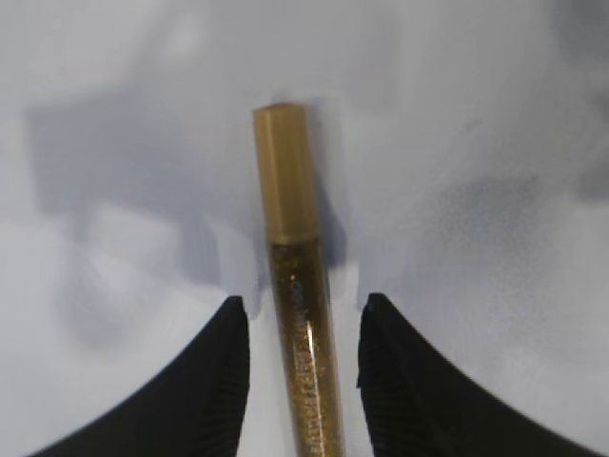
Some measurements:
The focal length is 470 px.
**Estimate how far from the lens the tube at (284, 181) is. Roughly is fine.**
4 in from the camera.

**So if I just push forward from here, do I pass within 2 in of the tube at (284, 181)? Reply YES or NO.**
YES

